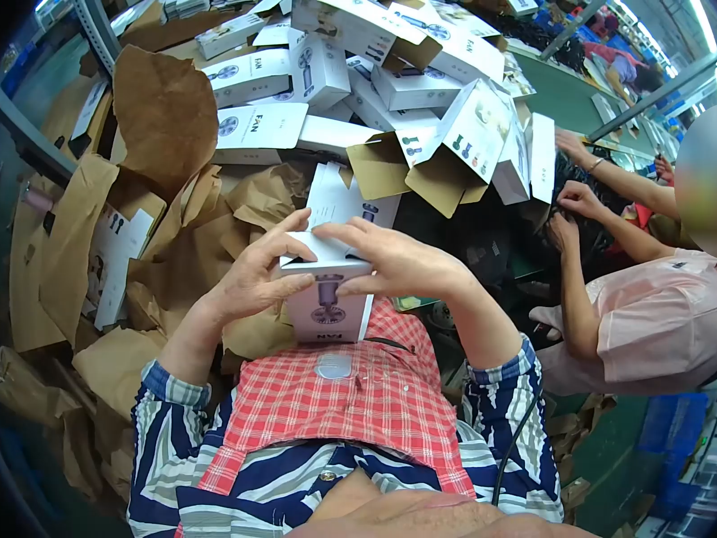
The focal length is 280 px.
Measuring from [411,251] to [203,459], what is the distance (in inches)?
10.59

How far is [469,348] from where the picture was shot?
0.315 meters

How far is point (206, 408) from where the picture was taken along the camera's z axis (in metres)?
0.316

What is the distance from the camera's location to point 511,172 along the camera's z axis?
391 mm

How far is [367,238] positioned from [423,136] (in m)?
0.236

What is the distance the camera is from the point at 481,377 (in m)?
0.309

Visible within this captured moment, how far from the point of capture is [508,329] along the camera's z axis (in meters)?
0.282

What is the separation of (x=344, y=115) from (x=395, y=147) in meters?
0.146

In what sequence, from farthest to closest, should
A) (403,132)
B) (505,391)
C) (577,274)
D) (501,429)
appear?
1. (577,274)
2. (403,132)
3. (505,391)
4. (501,429)

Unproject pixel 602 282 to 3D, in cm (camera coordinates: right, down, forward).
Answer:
(55.2, 3.3, 44.7)

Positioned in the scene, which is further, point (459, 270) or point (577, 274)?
point (577, 274)

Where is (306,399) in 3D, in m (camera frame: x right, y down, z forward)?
(-0.056, 0.136, 0.264)

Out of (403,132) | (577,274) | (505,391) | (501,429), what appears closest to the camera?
(501,429)

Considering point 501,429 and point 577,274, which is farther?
point 577,274

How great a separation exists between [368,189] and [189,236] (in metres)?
0.315

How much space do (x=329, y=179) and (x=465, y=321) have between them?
327 mm

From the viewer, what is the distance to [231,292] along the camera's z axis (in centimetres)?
26.5

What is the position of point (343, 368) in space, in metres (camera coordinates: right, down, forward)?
(-0.018, 0.119, 0.315)

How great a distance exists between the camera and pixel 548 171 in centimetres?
42.3

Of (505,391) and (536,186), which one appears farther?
(536,186)

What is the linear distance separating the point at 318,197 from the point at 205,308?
27.2 cm

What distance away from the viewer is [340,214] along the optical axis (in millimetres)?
476

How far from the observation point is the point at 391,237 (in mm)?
273
